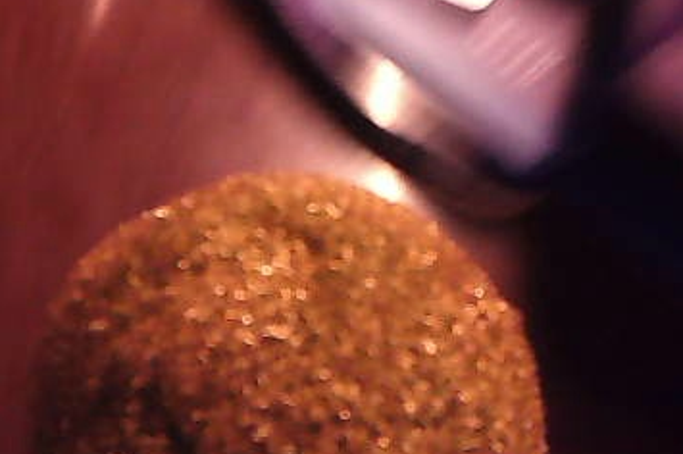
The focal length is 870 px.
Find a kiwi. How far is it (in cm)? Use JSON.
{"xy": [291, 412], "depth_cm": 8.2}
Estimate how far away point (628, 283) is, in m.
0.229
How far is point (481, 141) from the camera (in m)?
0.231
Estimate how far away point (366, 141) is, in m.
0.224
